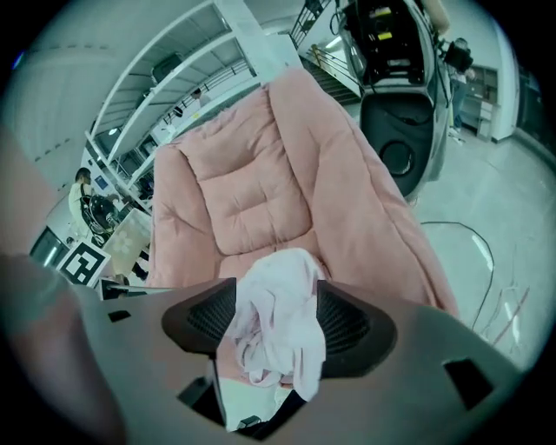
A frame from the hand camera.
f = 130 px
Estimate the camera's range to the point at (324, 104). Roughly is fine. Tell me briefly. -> Around 22 centimetres.
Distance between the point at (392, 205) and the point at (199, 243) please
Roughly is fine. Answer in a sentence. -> My estimate is 50 centimetres.
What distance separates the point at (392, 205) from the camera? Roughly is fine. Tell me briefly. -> Maybe 15 centimetres.
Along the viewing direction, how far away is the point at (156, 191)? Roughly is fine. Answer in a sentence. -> I'd estimate 35 centimetres.
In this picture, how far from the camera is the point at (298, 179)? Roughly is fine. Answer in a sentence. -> The camera is 35 centimetres from the point at (298, 179).
